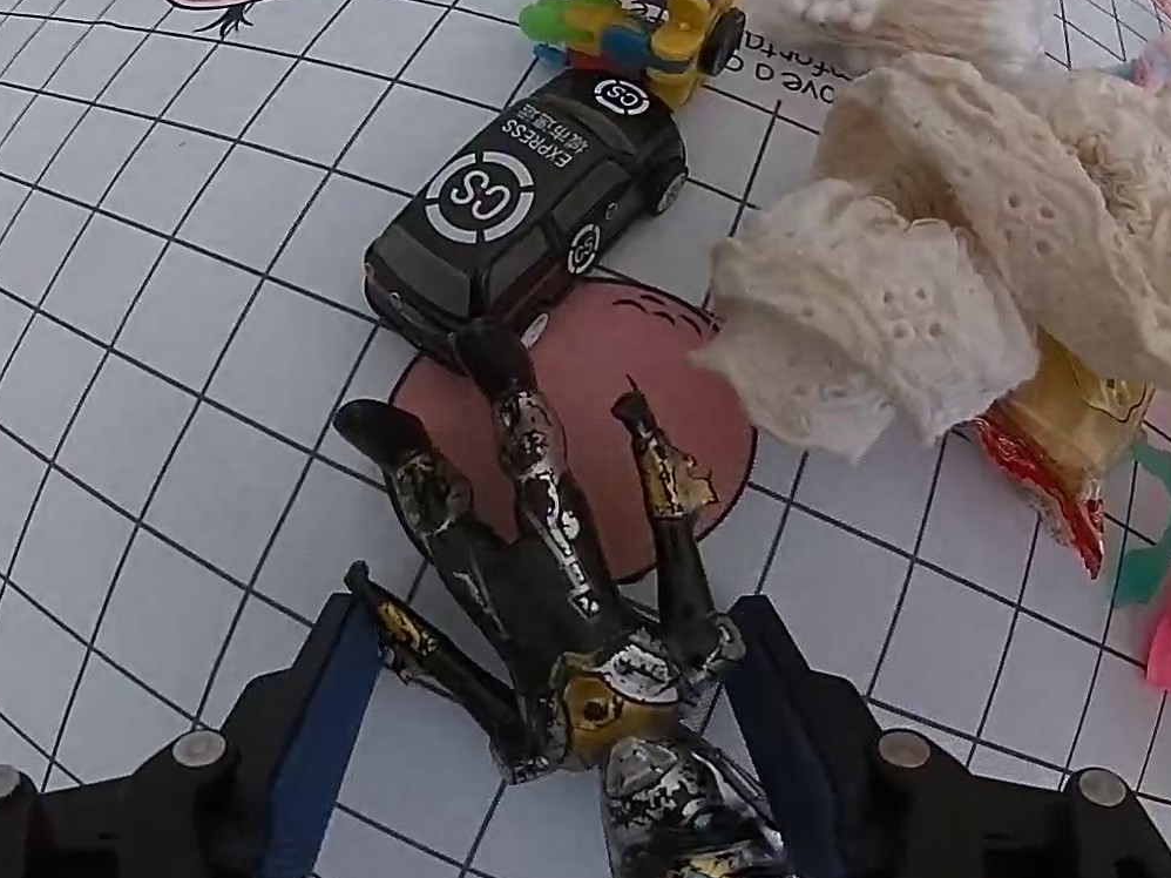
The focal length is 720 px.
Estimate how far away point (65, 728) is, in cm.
12.0
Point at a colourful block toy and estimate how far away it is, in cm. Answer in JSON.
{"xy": [679, 34], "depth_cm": 13.2}
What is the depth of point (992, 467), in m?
0.134
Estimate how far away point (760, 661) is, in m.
0.095
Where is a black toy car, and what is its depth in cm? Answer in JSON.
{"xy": [576, 161], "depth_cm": 12.2}
